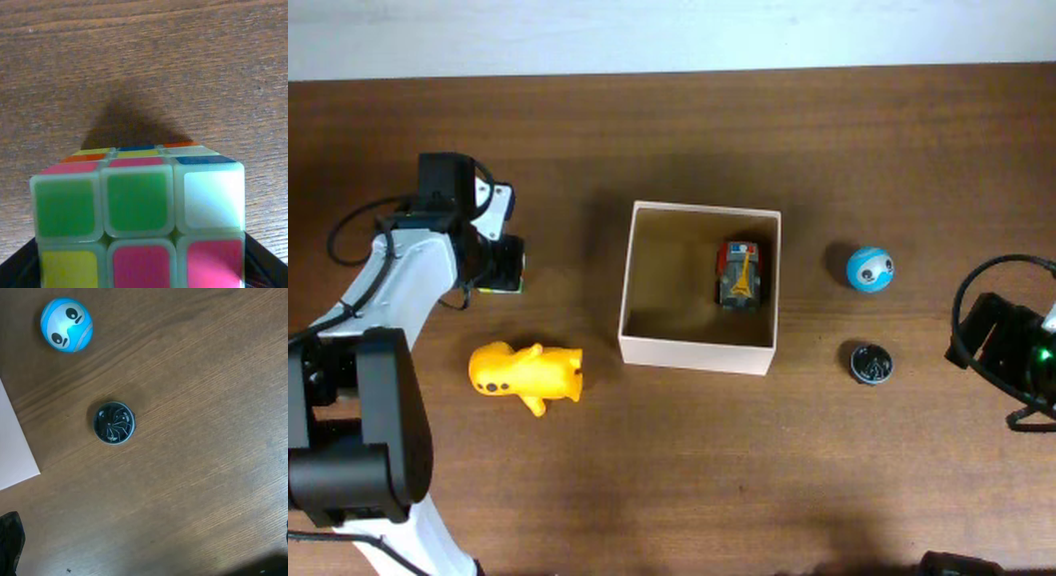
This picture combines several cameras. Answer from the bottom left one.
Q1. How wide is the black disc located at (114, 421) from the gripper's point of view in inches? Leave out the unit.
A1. 2.1

